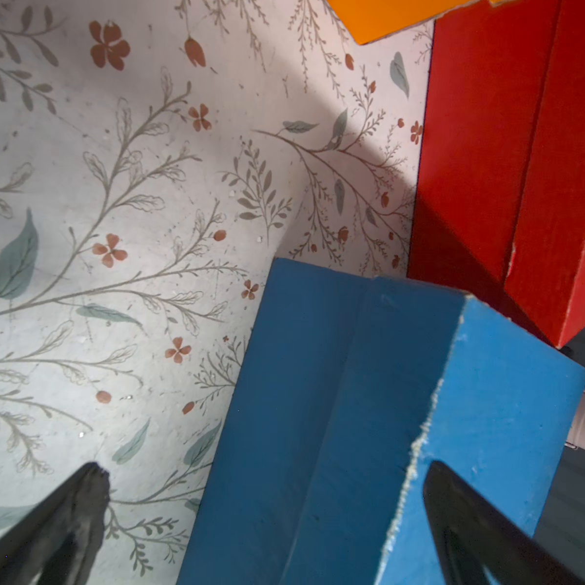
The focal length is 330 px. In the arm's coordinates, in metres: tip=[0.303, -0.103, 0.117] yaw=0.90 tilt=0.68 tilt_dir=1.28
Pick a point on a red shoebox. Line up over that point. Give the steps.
Red shoebox: pixel (559, 84)
Spot straight below the gripper: (146, 356)
Gap right in the picture ≈ 0.228 m
Gap up in the picture ≈ 0.139 m
Picture right, in the arm's axes = (cos(yaw), sin(yaw)) = (cos(0.90), sin(0.90)) = (0.622, 0.783)
Picture up, in the arm's axes = (-sin(yaw), cos(yaw)) = (-0.783, 0.622)
Move = gap right · picture right + gap up · picture up = 0.228 · (0.622, 0.783) + 0.139 · (-0.783, 0.622) = (0.033, 0.265) m
Target = tip + move = (0.303, -0.103) + (0.033, 0.265) = (0.336, 0.162) m
Length of the move = √(0.033² + 0.265²) = 0.267 m
Lined up to begin with (within 0.02 m)? 0.267 ≥ 0.02, so no
